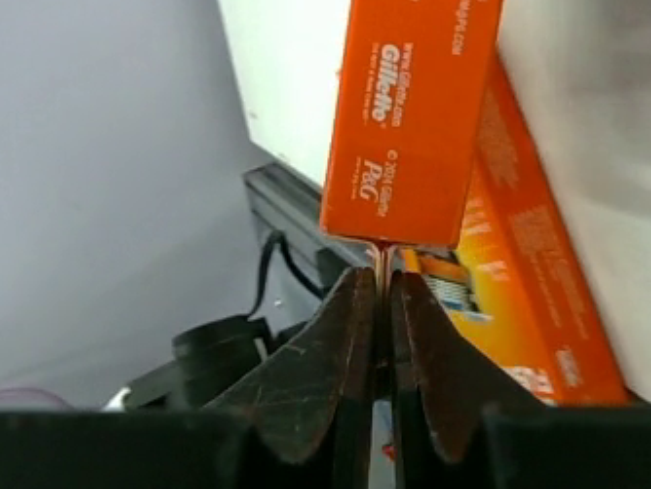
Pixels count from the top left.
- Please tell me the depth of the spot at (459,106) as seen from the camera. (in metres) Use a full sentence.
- Relative to the camera, the spot at (459,106) sits at a depth of 0.125 metres.
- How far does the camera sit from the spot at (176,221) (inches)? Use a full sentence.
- The estimated depth of the spot at (176,221) from the camera is 28.3 inches.
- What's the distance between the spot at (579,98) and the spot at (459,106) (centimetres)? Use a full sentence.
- The real-world distance between the spot at (579,98) and the spot at (459,106) is approximately 12.8 centimetres.
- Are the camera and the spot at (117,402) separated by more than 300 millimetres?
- Yes
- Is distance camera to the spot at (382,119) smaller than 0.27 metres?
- Yes
